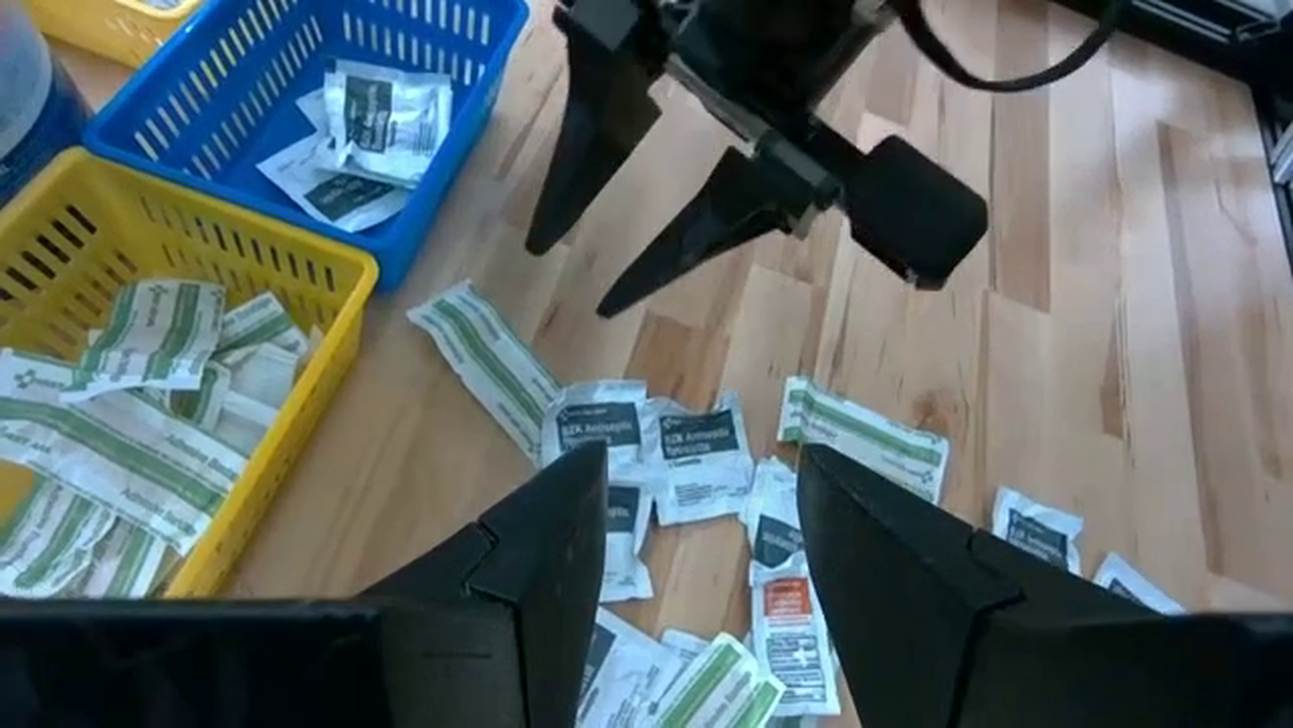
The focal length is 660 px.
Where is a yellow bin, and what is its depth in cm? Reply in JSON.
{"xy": [106, 229], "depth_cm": 24.0}
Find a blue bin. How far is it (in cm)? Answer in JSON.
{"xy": [205, 114], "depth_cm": 26.7}
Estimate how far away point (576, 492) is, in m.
0.085
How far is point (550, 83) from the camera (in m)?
0.359
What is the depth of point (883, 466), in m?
0.307
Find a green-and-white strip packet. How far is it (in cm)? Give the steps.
Position in the image: (900, 451)
Edges: (783, 405), (944, 470)
Size in pixels = √((944 - 783)² + (470 - 405)²) = 174 px
Real size ≈ 8.5 cm
Depth = focal length × real size / size in pixels = 660 × 8.5 / 174 = 32.2 cm
